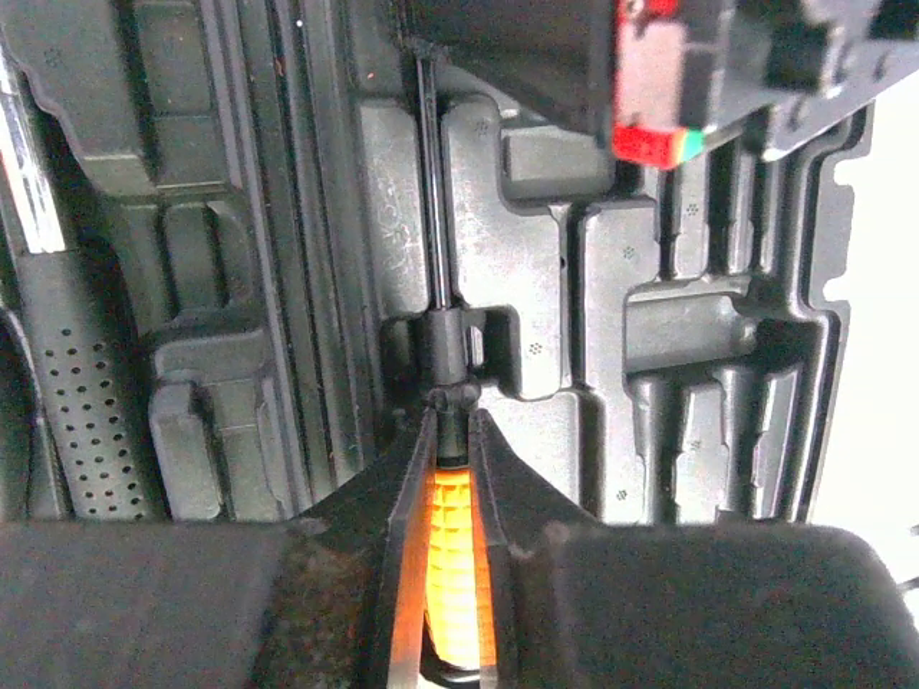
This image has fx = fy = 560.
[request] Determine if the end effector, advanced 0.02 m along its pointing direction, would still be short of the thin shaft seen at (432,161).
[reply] yes
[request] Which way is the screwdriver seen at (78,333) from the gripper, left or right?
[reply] left
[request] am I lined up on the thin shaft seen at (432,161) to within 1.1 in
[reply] no
